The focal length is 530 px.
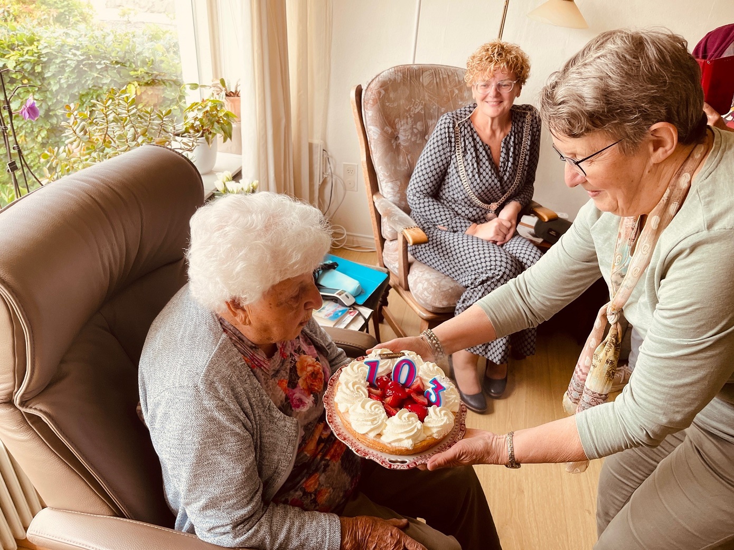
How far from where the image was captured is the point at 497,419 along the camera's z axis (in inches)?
93.7

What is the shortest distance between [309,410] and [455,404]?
0.35m

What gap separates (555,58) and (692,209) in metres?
2.37

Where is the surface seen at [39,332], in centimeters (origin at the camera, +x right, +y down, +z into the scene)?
(-54, 9, 87)

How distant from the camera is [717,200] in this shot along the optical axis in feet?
3.02

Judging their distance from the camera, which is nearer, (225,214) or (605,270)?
(225,214)

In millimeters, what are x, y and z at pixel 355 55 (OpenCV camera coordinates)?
(-72, -1339, 3215)

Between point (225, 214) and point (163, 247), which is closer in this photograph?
point (225, 214)

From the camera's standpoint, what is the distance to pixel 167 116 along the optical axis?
2293 millimetres

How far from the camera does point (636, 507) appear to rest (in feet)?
4.00

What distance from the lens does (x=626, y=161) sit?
0.98 metres

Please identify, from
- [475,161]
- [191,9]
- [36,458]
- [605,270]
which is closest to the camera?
[36,458]

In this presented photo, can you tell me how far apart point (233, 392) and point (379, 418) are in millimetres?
334

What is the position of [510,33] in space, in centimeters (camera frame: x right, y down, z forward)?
(81, -136, 297)

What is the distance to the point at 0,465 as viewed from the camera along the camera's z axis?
1.40 m

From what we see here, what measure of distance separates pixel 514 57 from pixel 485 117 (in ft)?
0.92

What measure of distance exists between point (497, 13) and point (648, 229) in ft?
7.65

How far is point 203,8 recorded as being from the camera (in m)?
2.90

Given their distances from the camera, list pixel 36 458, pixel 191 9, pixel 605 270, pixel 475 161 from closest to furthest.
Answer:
pixel 36 458 < pixel 605 270 < pixel 475 161 < pixel 191 9

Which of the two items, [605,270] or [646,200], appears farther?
[605,270]

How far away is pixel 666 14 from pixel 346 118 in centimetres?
186

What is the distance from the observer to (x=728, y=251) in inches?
34.9

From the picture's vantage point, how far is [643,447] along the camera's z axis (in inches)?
52.2
